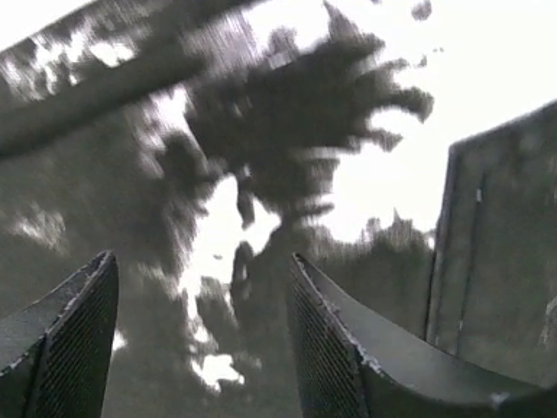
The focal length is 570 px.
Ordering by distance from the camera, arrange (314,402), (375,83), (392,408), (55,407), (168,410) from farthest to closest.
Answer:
(168,410) > (375,83) > (314,402) > (55,407) > (392,408)

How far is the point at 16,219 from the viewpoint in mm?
176

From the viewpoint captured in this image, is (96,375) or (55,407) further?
(96,375)

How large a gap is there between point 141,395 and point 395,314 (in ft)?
0.300

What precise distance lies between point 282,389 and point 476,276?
67 millimetres

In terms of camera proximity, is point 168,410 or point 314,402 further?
point 168,410

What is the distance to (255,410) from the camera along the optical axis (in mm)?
181

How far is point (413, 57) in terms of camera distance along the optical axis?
13.6cm

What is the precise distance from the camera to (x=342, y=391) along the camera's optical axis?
89 mm

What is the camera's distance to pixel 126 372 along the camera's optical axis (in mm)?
188

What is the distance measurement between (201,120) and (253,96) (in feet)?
0.053

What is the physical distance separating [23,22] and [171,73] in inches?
1.94

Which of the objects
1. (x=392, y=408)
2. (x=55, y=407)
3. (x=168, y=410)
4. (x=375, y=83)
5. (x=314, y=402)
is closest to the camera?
(x=392, y=408)

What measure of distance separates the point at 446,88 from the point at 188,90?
6.5 centimetres

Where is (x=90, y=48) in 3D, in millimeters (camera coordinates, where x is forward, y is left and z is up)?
(155, 53, 46)

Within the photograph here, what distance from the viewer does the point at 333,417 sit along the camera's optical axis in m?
0.095

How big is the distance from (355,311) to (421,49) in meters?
0.065

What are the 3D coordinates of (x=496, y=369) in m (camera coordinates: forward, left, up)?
(0.158, -0.057, -0.042)

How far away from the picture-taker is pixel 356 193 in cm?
14.9

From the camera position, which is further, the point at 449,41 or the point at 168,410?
the point at 168,410

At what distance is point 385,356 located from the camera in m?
0.087

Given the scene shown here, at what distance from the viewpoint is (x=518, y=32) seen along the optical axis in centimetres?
13.1

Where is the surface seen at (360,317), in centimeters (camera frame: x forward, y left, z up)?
(10.5, -1.5, -2.0)
